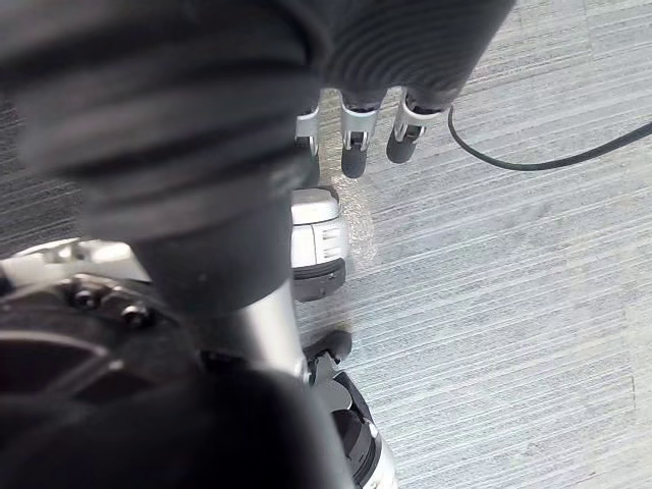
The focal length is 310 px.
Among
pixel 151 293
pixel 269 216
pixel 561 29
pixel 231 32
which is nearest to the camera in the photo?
pixel 231 32

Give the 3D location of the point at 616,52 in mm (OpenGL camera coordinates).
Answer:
(589, 403, -588)

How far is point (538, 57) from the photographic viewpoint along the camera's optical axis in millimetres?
581

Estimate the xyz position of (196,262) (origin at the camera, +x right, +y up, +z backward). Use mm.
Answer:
(-26, -1, -67)

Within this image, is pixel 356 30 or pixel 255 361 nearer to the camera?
pixel 356 30

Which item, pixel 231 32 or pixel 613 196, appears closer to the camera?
pixel 231 32

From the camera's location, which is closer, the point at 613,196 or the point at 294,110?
the point at 294,110

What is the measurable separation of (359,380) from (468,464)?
1.109 ft

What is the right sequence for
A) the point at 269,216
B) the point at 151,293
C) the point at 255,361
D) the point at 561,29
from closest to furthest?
the point at 269,216 → the point at 255,361 → the point at 151,293 → the point at 561,29

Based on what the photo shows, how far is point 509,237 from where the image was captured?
2.103 feet

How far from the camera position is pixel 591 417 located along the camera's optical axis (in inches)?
28.28

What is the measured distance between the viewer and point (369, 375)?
66.5 centimetres

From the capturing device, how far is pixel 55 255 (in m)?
0.185

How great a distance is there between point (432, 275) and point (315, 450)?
0.616 meters

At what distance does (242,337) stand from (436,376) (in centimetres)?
69.5

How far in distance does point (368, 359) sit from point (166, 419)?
2.020 ft

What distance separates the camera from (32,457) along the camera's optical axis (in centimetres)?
6.8

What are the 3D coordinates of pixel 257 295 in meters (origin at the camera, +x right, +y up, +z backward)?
(-0.015, -0.010, -0.079)

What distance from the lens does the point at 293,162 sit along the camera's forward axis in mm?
69

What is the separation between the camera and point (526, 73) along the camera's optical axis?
1.919ft

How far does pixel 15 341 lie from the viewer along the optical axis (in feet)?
0.401

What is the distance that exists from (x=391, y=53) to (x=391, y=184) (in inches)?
21.93

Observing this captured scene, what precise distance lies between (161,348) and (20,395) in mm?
45
